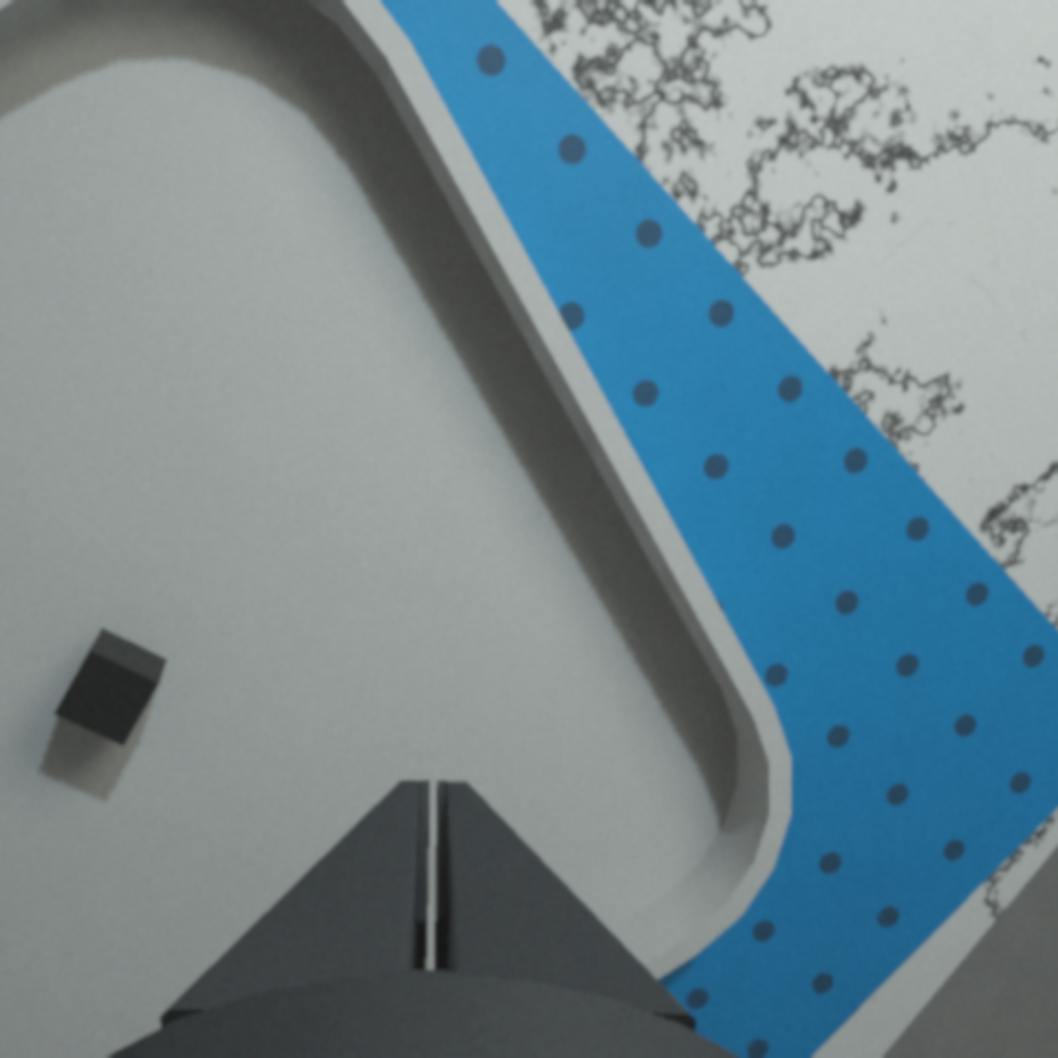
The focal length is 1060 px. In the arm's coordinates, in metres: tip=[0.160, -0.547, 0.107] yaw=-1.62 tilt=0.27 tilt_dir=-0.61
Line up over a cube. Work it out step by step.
Cube: at (111, 686)
Where the gripper would land: (361, 578)
Gap right in the image: about -0.062 m
Gap up in the image: about -0.021 m
Image right, in the arm's axes = (cos(yaw), sin(yaw)) = (cos(-1.62), sin(-1.62)) = (-0.049, -0.999)
Image up, in the arm's axes = (-sin(yaw), cos(yaw)) = (0.999, -0.049)
Move = gap right * image right + gap up * image up = -0.062 * (-0.049, -0.999) + (-0.021) * (0.999, -0.049) = (-0.018, 0.063) m
Goal = tip + move = (0.160, -0.547) + (-0.018, 0.063) = (0.142, -0.484) m
Distance to move = sqrt((-0.018)^2 + 0.063^2) = 0.066 m
Lined up already (within 0.02 m)? 0.066 >= 0.02, so no
